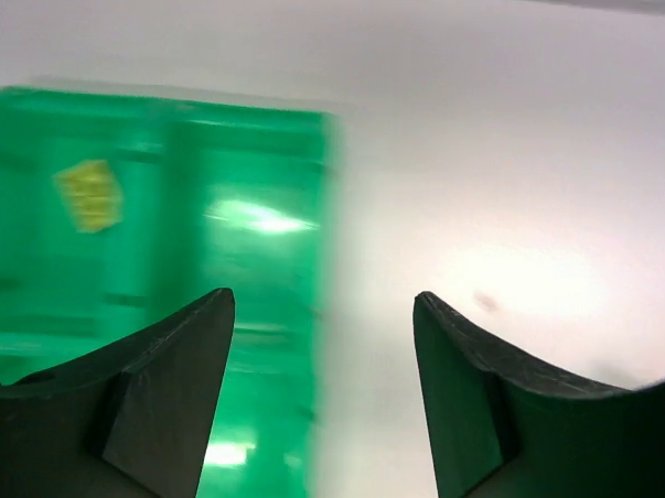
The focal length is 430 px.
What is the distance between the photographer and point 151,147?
0.263m

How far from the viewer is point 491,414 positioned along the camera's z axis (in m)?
0.073

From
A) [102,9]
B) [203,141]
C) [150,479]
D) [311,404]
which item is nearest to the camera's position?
[150,479]

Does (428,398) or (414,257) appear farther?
(414,257)

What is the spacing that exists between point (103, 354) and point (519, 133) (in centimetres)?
35.1

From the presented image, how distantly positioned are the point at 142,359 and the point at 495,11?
1.260 feet

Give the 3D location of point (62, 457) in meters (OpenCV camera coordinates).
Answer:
(-0.038, 0.030, 0.061)

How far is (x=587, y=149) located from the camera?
1.158 feet

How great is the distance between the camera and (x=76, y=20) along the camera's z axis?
13.41 inches

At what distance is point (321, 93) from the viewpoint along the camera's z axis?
0.346 meters

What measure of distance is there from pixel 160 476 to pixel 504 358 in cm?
7.6

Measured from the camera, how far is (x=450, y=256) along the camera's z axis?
0.349m

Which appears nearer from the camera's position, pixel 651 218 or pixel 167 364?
pixel 167 364

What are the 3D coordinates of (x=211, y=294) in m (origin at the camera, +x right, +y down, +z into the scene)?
(-0.038, 0.014, 0.137)

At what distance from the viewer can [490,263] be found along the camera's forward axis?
350 millimetres

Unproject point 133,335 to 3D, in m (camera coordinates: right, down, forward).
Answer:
(-0.047, 0.020, 0.101)

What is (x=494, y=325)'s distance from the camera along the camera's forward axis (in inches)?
13.78

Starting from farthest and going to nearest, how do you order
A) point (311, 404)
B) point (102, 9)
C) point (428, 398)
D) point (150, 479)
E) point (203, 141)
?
point (102, 9)
point (203, 141)
point (311, 404)
point (428, 398)
point (150, 479)

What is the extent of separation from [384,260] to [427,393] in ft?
0.738

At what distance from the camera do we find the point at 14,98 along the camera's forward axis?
0.969 feet

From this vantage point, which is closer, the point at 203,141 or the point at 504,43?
the point at 203,141

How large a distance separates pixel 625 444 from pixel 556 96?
375mm

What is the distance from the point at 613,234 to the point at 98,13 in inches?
17.93
